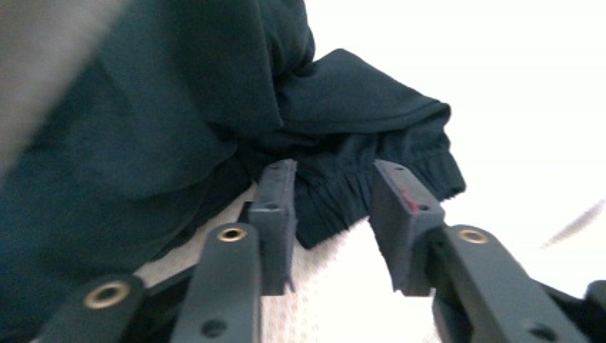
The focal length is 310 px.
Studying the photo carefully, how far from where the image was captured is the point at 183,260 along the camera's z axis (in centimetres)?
11.5

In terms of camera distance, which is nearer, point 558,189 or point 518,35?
point 558,189

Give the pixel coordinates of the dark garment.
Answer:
[143,129]

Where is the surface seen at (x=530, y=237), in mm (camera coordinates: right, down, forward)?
(109, 32, 147)

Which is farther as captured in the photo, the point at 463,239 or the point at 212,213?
the point at 212,213

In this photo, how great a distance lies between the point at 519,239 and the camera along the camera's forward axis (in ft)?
0.48

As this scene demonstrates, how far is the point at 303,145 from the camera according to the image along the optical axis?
144 mm

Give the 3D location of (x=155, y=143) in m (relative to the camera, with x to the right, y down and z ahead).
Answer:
(-0.042, -0.008, 0.088)

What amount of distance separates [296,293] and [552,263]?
120 millimetres

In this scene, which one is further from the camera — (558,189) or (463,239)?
(558,189)

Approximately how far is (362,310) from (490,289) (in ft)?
0.26

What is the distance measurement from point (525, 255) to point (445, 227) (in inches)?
4.17

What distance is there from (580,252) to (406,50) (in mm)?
144

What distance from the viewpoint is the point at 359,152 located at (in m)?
0.15

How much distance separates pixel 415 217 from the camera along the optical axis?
0.229ft

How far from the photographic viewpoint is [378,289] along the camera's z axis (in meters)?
0.12

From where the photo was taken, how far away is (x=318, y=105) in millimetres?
144

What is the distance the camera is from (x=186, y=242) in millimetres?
119
